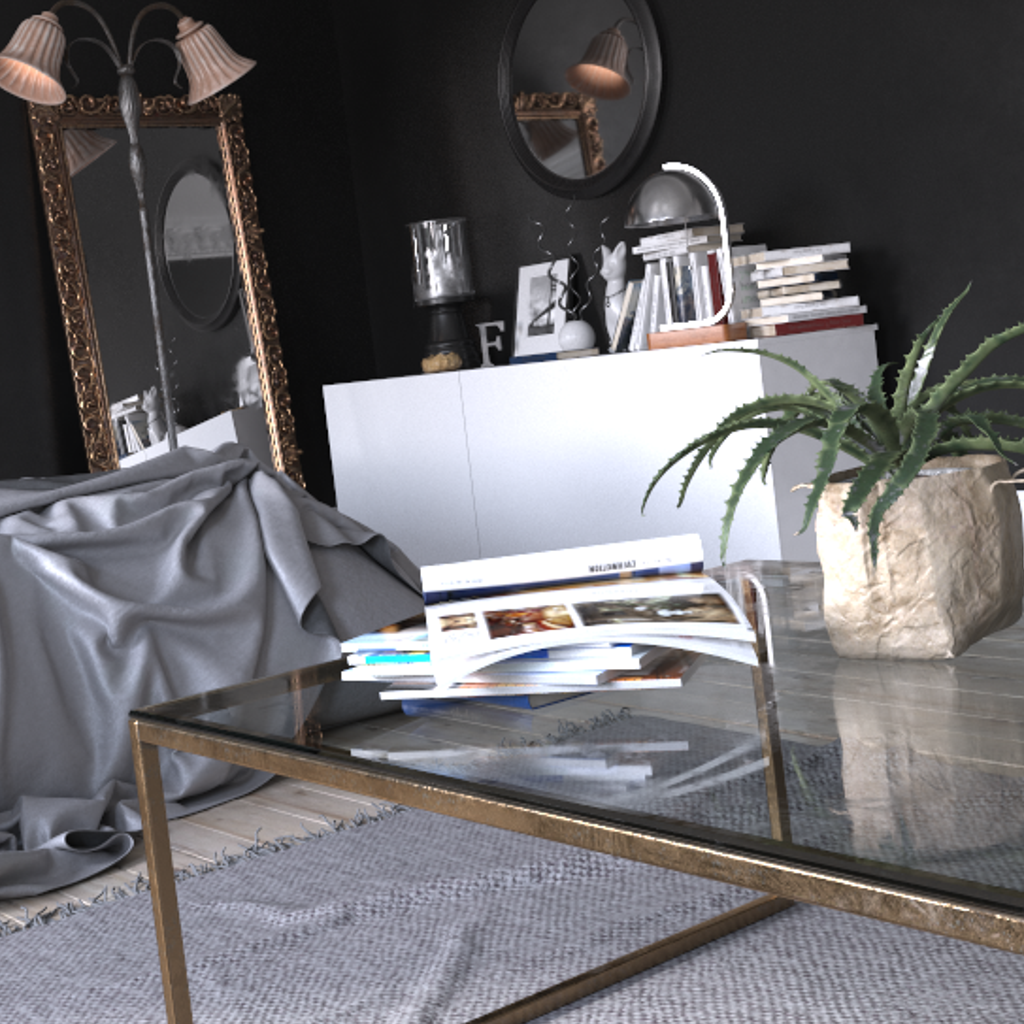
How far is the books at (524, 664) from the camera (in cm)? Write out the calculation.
Edge pixels: (343, 678), (657, 662)
Actual span ~ 34.6 cm
Apparent span = sqrt((657 - 343)**2 + (678 - 662)**2) = 314 px
Focal length ~ 1670 px
Depth = focal length * actual span / apparent span = 1670 * 34.6 / 314 = 184.0 cm
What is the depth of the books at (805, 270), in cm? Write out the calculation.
Edge pixels: (751, 276), (849, 267)
Actual span ~ 31.6 cm
Apparent span = sqrt((849 - 751)**2 + (276 - 267)**2) = 98 px
Depth = focal length * actual span / apparent span = 1670 * 31.6 / 98 = 538.5 cm
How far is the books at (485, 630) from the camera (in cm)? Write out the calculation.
Edge pixels: (342, 644), (619, 625)
Actual span ~ 30.8 cm
Apparent span = sqrt((619 - 342)**2 + (644 - 625)**2) = 278 px
Depth = focal length * actual span / apparent span = 1670 * 30.8 / 278 = 185.0 cm
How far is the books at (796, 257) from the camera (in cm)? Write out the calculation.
Edge pixels: (745, 261), (849, 253)
Actual span ~ 33.8 cm
Apparent span = sqrt((849 - 745)**2 + (261 - 253)**2) = 104 px
Depth = focal length * actual span / apparent span = 1670 * 33.8 / 104 = 542.7 cm
